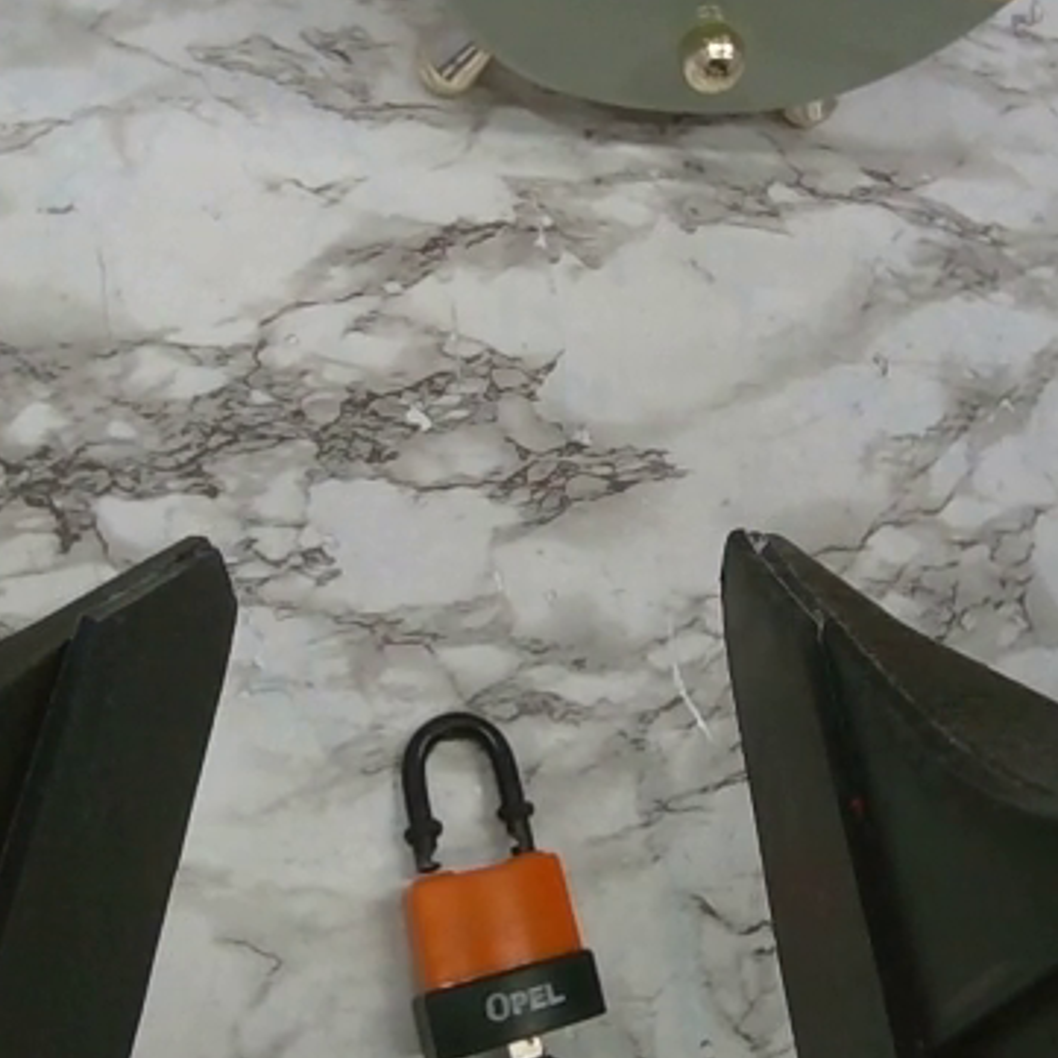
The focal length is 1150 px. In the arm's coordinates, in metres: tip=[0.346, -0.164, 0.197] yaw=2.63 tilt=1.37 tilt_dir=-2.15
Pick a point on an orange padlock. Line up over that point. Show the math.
Orange padlock: at (502, 959)
Where the gripper would land: (281, 794)
Offset right in the image ≈ 0.055 m
Offset up in the image ≈ -0.040 m
Image right, in the arm's axes = (cos(yaw), sin(yaw)) = (cos(2.63), sin(2.63)) = (-0.872, 0.490)
Image up, in the arm's axes = (-sin(yaw), cos(yaw)) = (-0.490, -0.872)
Move = offset right × image right + offset up × image up = 0.055 × (-0.872, 0.490) + (-0.040) × (-0.490, -0.872) = (-0.028, 0.062) m
Target = tip + move = (0.346, -0.164) + (-0.028, 0.062) = (0.318, -0.102) m
Length of the move = √((-0.028)² + 0.062²) = 0.068 m
Lined up before moving (within 0.02 m)? 0.068 ≥ 0.02, so no
